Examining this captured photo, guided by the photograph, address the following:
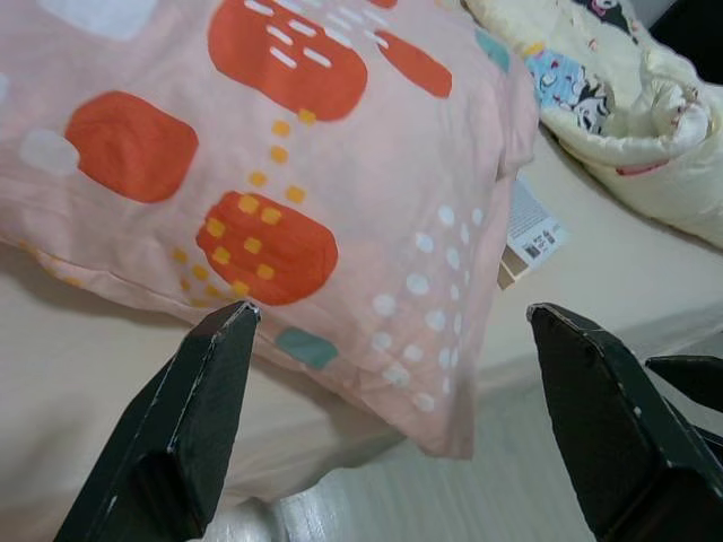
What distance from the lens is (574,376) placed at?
0.09 metres

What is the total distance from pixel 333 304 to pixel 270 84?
13.5 cm

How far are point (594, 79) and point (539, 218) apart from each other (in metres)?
0.41

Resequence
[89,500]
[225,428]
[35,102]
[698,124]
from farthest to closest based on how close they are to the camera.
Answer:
[698,124], [35,102], [225,428], [89,500]

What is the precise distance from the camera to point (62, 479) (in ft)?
0.94

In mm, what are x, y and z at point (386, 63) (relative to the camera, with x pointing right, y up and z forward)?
(15, 133, 301)

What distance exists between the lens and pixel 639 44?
37.03 inches

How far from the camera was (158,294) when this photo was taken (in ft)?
0.95

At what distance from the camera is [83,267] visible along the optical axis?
0.27m

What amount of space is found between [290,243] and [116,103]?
12.4 centimetres

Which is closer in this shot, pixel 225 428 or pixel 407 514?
pixel 225 428

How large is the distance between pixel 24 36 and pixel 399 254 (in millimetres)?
242

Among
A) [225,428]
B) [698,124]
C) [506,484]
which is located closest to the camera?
[225,428]

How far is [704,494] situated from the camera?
6.3cm

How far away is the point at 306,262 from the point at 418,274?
6.8 centimetres

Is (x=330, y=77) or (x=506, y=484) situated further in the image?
(x=506, y=484)

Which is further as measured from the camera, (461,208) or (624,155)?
(624,155)

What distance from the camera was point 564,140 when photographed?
0.70 m

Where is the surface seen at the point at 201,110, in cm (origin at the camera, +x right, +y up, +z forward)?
(-9.2, 8.9, 26.1)

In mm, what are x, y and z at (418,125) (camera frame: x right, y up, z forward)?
(35, 90, 294)

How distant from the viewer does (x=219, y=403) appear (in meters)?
0.09

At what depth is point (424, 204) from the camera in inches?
11.26

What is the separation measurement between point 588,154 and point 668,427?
2.291 ft
